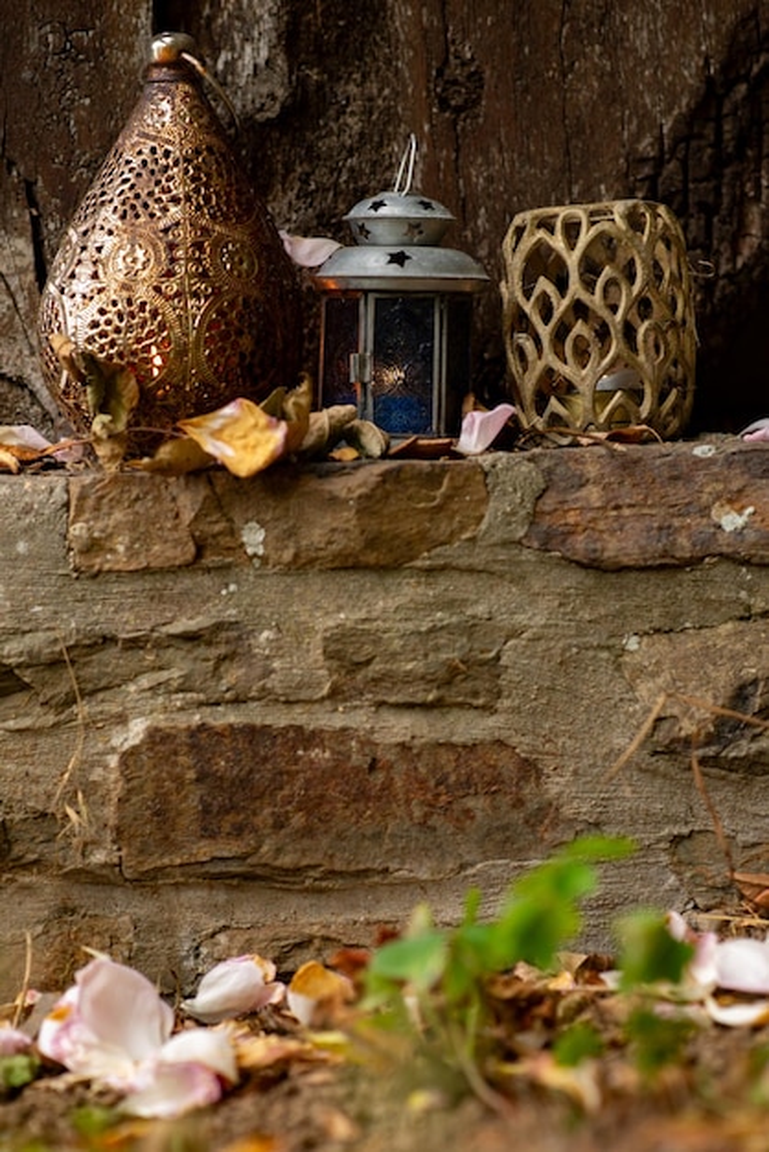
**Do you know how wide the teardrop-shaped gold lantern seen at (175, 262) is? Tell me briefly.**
My estimate is 0.16 meters.

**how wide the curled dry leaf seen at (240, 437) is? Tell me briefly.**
0.05 meters wide.

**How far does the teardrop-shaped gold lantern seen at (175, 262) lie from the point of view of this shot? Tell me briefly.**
Estimated at 1.62 meters.

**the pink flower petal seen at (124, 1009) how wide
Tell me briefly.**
Close to 0.05 meters.

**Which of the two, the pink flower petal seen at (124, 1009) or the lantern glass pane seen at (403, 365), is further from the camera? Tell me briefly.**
The lantern glass pane is more distant.

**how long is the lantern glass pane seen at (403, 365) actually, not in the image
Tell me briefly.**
Estimated 0.10 meters.

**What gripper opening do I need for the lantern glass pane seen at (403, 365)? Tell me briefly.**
0.04 meters wide.

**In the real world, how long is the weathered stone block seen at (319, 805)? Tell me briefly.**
around 0.29 meters

